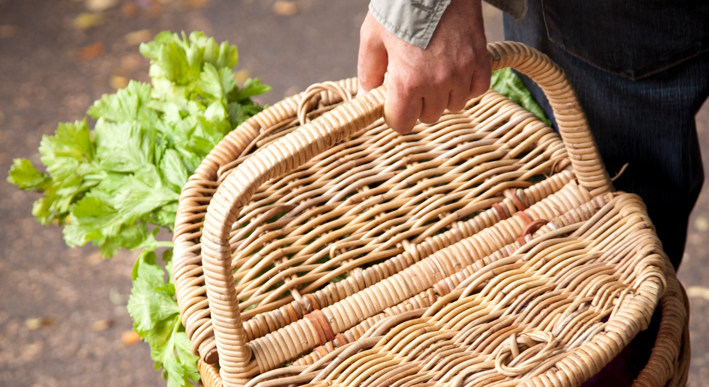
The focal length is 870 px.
Of the spot at 136,190 and the basket handle located at 332,135, the more remote from the camera is the spot at 136,190.
The distance between the lens and the spot at 274,121 is 98 cm.
The z-distance from the camera to the spot at 443,326 is 83 cm.
